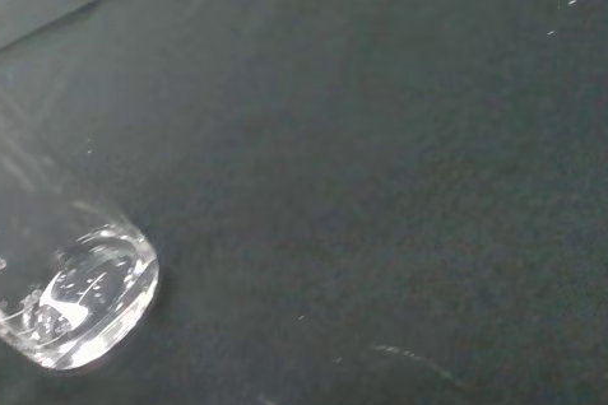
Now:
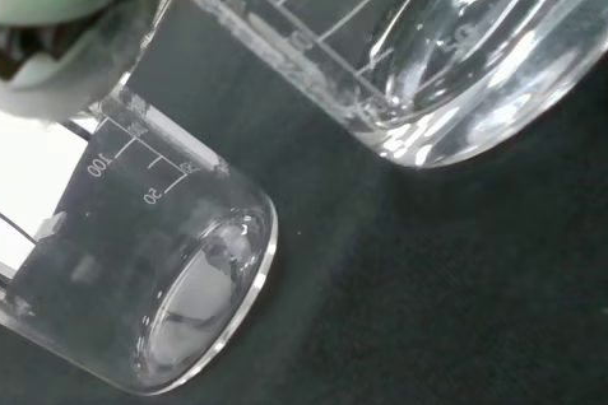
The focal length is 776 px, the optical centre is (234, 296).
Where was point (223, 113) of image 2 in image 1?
out of view
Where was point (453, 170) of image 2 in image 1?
[70, 372]
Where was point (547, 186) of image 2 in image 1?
[102, 392]
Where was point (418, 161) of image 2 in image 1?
[51, 365]
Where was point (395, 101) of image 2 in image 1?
[39, 340]
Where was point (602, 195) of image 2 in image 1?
[120, 402]
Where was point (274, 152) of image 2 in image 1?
out of view
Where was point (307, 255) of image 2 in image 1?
out of view
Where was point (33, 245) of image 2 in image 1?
out of view
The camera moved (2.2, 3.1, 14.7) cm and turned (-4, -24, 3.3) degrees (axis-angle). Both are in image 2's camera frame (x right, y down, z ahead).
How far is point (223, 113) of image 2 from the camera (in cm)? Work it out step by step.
Match in image 1: out of view, so can't triangulate
Depth ≈ 29.1 cm
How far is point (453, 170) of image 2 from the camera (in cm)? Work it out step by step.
Match in image 1: (70, 372)
Lens distortion: small
Corrected for the turn = (70, 372) rotated by (4, 24, -3.3) degrees = (403, 317)
Parallax in y = 317 - 170 = 147 px
Pixels from centre = 317 - 296 = 21 px
Depth = (focal length × move down - pixels from centre × move ahead) / parallax = (776 × 3.1 - 21 × 14.7) / 147 = (2405.6 - 308.7) / 147 = 2096.9 / 147 = 14.3 cm
